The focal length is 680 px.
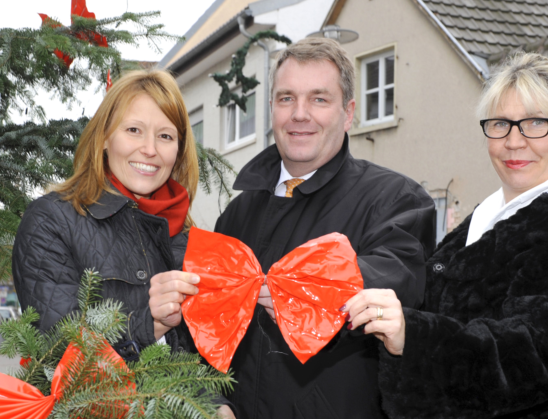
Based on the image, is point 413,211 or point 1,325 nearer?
point 1,325

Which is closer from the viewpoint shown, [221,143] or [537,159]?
[537,159]

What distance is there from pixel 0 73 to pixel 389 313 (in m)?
1.99

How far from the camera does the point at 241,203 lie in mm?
2610

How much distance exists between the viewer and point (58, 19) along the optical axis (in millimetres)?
3055

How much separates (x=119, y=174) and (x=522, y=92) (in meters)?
1.26

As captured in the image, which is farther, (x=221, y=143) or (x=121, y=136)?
(x=221, y=143)

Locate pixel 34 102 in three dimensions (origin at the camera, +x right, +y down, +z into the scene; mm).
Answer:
(-1139, -508, 3204)

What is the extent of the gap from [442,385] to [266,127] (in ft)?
32.1

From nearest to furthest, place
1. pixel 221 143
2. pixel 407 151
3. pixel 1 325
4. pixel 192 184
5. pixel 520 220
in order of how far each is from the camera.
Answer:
pixel 1 325 < pixel 520 220 < pixel 192 184 < pixel 407 151 < pixel 221 143

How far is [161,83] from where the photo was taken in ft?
7.30

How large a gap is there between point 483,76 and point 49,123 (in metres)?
7.30

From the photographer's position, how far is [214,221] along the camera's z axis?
55.3 ft

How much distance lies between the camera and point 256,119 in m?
13.9

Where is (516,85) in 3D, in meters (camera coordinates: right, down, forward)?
(0.72, -0.37, 2.06)

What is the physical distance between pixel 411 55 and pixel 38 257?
9.49m

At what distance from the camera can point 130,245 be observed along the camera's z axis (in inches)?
80.5

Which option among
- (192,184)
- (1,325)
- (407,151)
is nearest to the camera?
(1,325)

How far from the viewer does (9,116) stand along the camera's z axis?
125 inches

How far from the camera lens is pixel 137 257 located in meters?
2.03

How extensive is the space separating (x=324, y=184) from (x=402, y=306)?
2.06 feet

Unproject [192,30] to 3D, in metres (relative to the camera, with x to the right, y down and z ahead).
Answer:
(-2.69, -5.90, 22.54)

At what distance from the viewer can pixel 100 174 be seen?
83.0 inches
